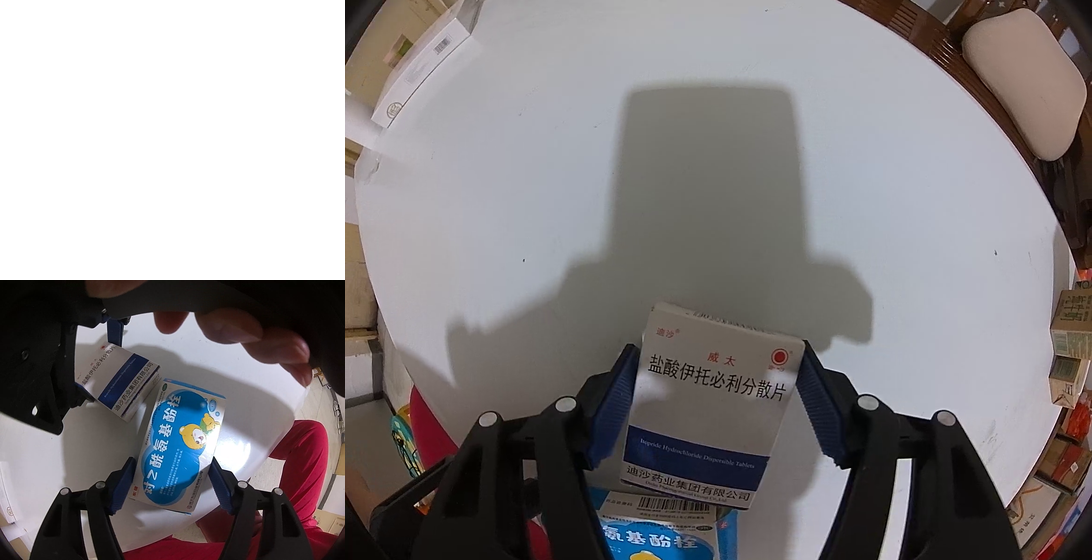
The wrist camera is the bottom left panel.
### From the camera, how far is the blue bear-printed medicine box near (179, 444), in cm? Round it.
10cm

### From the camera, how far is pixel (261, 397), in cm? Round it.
14cm

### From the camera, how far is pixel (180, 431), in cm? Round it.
10cm

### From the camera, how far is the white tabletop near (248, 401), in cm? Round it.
14cm

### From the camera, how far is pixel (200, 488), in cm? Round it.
10cm

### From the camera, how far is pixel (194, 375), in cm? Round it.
14cm

